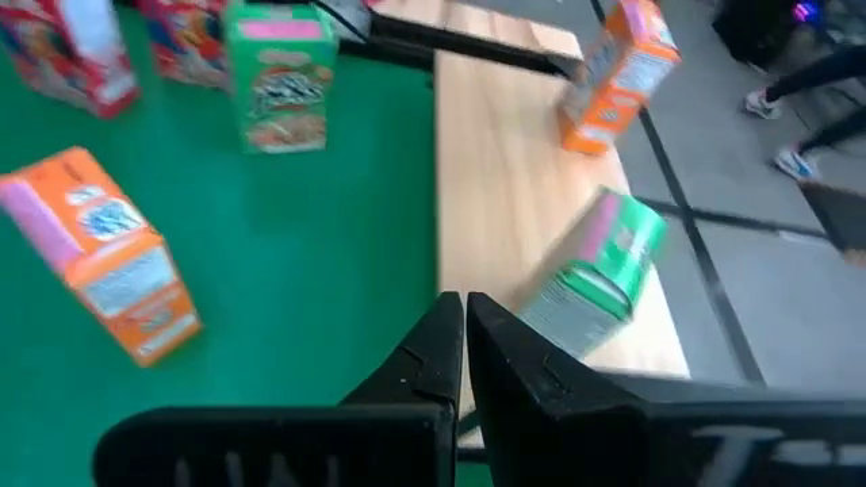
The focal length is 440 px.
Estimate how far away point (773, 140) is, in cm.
227.3
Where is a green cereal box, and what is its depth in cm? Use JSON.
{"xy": [280, 38], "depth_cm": 31.5}
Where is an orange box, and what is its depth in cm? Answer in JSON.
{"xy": [100, 245], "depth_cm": 19.8}
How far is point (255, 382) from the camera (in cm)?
29.7
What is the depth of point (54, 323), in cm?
28.7
